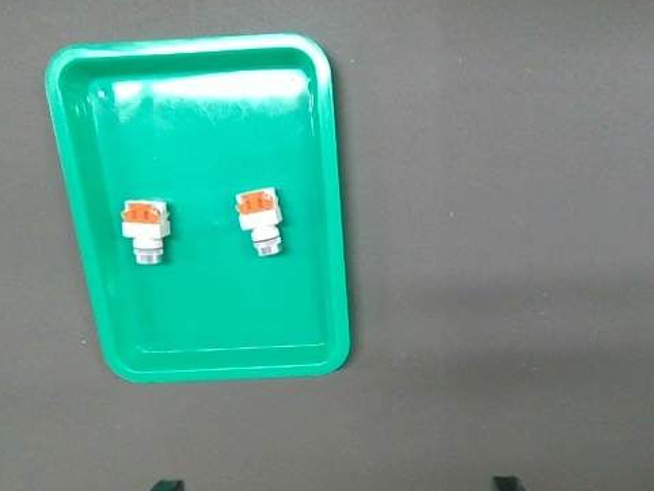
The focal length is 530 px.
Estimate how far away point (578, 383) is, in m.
0.593
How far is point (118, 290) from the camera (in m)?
0.554
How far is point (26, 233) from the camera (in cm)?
54.7
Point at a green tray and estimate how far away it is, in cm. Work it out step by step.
Location: (194, 122)
Edges: (186, 39), (209, 379)
Size in the image = √((209 − 186)² + (379 − 39)²) = 341 px
True size ≈ 33.3 cm
Distance from the camera = focal length × true size / size in the image = 530 × 33.3 / 341 = 51.8 cm
